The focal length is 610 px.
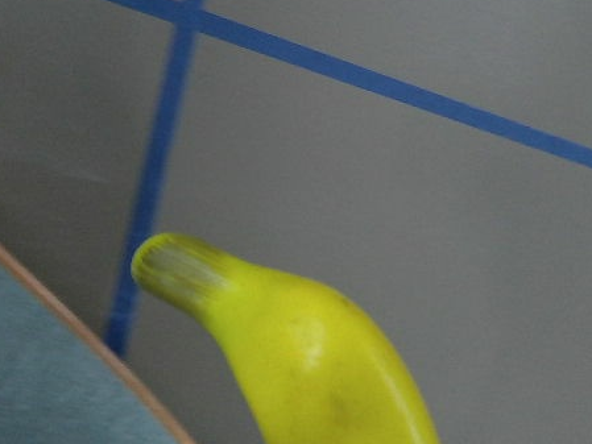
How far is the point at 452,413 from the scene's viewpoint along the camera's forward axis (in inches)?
12.54

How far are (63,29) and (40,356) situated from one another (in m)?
0.139

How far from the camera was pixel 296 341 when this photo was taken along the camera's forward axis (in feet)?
0.480

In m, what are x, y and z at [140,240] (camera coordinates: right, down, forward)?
(-0.070, 0.008, 0.279)

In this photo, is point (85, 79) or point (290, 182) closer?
point (85, 79)

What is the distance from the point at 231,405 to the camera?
0.291 metres

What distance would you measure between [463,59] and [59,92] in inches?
7.66

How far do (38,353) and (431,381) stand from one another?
19.0 centimetres

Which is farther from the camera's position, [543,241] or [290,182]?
[543,241]

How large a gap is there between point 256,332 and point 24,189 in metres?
0.162

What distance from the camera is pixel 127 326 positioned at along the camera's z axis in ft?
0.915

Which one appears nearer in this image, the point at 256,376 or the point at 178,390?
the point at 256,376

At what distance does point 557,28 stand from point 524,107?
0.047 m

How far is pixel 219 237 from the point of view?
0.287m

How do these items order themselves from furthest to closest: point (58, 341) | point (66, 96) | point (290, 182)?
point (290, 182)
point (66, 96)
point (58, 341)

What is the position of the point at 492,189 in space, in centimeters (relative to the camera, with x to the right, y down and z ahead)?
(10.3, -1.7, 31.8)

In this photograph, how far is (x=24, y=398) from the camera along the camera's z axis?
224mm

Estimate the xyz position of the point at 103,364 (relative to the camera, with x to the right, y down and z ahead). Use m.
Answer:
(-0.068, 0.051, 0.222)

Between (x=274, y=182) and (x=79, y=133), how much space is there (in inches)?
3.50

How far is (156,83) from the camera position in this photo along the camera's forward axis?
0.277 metres

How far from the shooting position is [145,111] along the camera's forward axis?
27.6cm

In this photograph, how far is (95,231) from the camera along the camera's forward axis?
0.900 ft

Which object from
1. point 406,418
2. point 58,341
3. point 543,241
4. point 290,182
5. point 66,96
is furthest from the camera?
point 543,241
